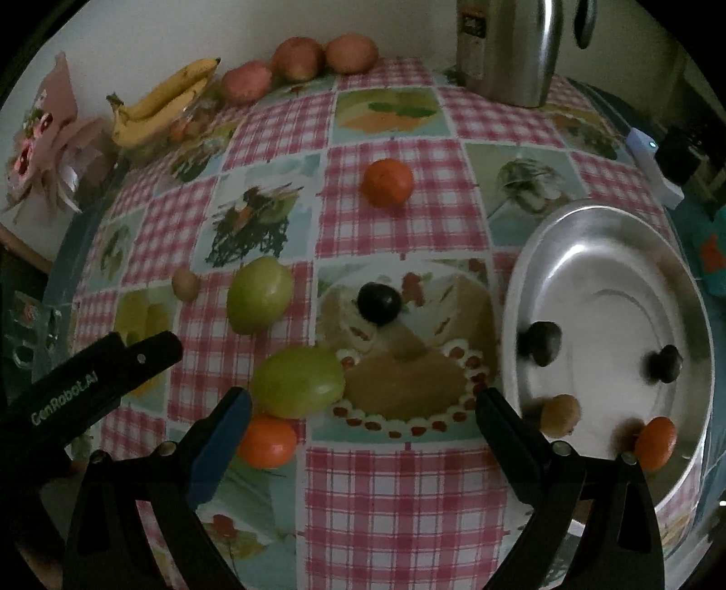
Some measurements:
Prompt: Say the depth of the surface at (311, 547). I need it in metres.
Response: 0.126

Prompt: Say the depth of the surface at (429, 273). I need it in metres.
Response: 0.175

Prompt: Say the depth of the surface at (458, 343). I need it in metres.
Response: 0.159

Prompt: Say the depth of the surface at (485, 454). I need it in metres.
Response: 0.135

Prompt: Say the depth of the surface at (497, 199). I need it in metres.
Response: 0.185

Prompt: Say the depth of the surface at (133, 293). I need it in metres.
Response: 0.221

